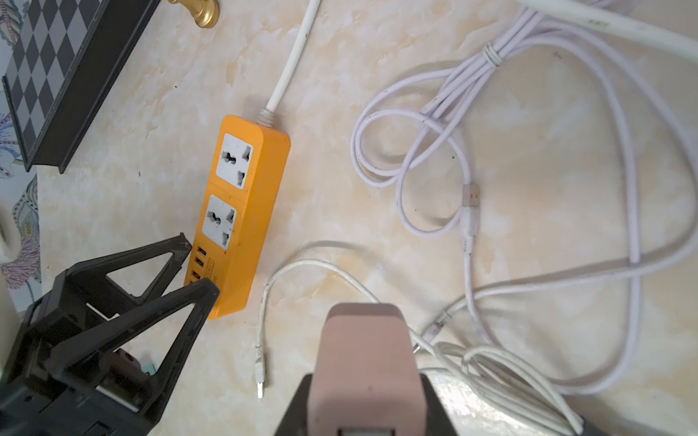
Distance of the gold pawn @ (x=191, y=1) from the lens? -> 28.9 centimeters
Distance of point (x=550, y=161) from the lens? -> 17.1 centimeters
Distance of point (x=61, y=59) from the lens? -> 39.7 centimeters
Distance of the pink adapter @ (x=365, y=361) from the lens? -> 7.6 centimeters
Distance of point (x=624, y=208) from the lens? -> 15.5 centimeters
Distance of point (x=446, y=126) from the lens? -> 19.7 centimeters
